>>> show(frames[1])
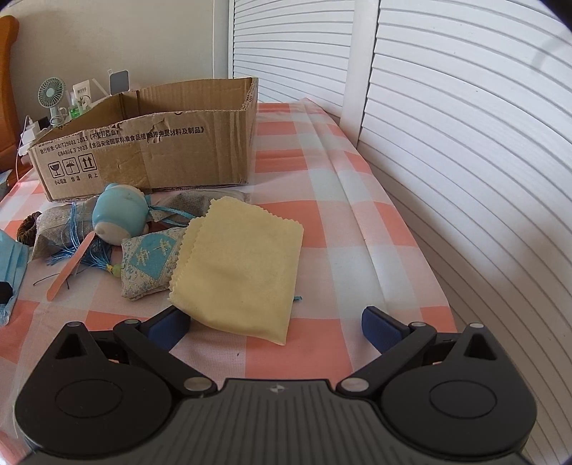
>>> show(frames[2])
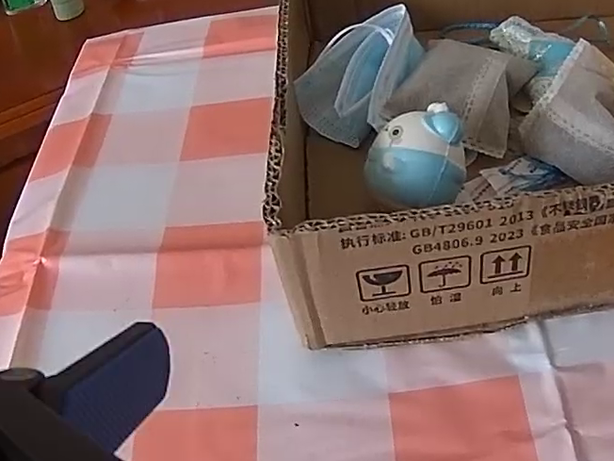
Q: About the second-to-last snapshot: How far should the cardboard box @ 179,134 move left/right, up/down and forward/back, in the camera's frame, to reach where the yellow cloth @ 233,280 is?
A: Right by 5.8 cm; down by 11.2 cm; back by 5.5 cm.
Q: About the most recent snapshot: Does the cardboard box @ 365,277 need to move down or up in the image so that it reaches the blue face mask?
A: Up.
